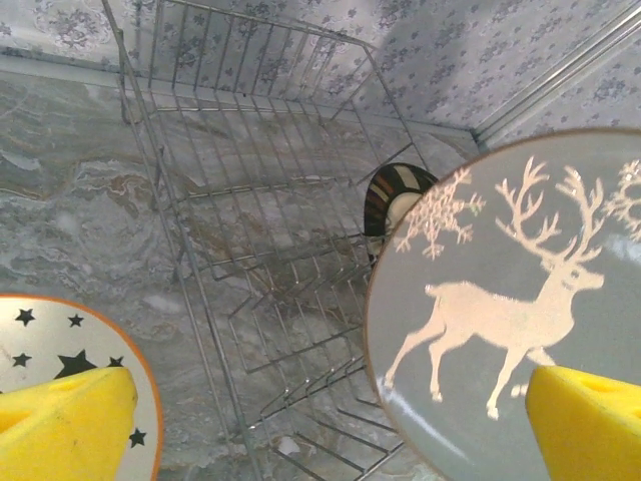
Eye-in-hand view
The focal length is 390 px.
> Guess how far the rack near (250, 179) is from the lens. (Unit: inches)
Around 18.6 inches
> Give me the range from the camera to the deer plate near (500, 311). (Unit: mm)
Around 212 millimetres
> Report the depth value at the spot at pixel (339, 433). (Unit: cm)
Around 40.3 centimetres
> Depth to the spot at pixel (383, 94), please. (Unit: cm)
Around 66.2 centimetres
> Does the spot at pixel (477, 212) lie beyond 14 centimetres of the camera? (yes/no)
Yes
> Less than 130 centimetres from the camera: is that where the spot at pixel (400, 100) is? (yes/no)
Yes
